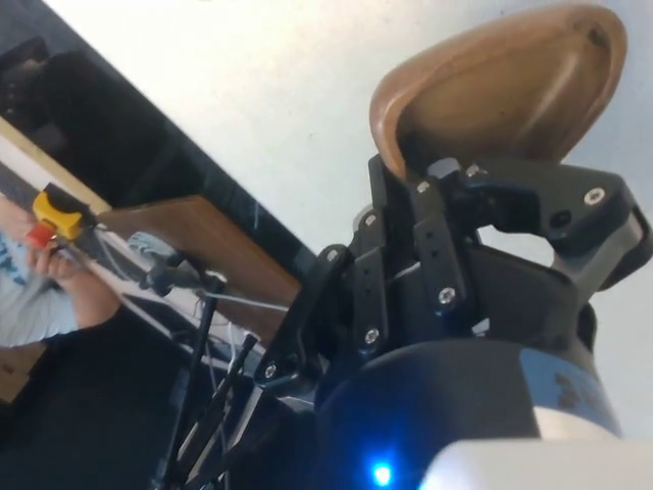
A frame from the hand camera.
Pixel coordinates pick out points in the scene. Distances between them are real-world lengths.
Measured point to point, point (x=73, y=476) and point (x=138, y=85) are 7 ft apart.
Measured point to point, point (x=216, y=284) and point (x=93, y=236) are 1 ft apart.
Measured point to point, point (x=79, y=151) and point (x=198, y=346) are 2 ft apart.
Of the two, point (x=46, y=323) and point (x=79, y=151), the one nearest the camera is point (x=79, y=151).
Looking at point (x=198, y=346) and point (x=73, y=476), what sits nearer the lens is point (x=198, y=346).
